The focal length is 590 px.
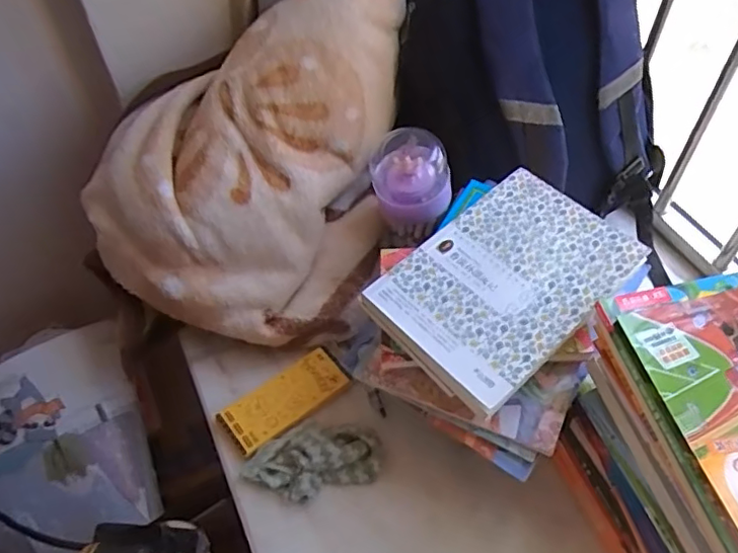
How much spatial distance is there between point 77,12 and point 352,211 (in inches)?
17.40

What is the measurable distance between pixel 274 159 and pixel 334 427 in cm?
29.5

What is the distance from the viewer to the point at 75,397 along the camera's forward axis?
78.4 centimetres

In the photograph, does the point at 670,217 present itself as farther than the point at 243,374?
Yes

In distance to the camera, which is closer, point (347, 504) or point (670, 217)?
point (347, 504)

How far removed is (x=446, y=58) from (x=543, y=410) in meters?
0.40

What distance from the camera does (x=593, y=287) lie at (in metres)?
0.51

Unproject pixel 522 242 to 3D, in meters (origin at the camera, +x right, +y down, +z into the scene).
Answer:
(0.145, -0.032, 0.546)

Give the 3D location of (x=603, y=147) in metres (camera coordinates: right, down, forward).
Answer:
(0.279, -0.154, 0.681)

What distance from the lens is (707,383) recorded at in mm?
420

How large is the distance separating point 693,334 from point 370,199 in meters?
0.40

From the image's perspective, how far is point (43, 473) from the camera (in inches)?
30.38

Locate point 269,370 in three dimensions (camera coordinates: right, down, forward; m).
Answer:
(-0.114, 0.108, 0.689)

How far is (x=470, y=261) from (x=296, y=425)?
0.26 m

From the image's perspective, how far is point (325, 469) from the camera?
59.4 cm

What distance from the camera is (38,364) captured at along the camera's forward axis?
787mm

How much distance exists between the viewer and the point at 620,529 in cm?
53.3

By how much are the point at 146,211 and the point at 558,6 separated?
1.601 ft

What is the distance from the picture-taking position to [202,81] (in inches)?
26.90

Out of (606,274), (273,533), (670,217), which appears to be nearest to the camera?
(606,274)

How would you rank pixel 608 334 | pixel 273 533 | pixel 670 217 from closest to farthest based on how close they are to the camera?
pixel 608 334 → pixel 273 533 → pixel 670 217

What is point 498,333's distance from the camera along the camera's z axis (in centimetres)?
49.9

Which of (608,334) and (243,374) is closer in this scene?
(608,334)
